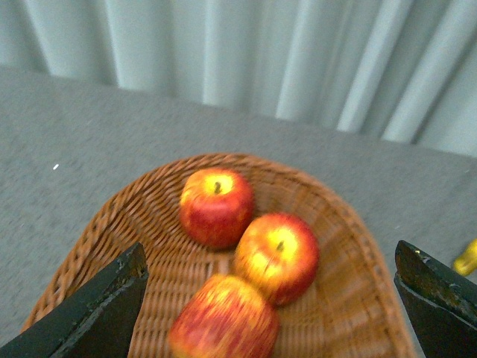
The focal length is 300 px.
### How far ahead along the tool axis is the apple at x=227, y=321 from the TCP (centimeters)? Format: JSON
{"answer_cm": 3.6}

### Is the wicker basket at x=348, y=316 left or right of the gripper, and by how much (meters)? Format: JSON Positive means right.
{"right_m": 0.077}

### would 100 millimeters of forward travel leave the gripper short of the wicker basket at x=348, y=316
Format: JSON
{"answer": false}

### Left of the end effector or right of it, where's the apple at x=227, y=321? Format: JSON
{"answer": "left"}

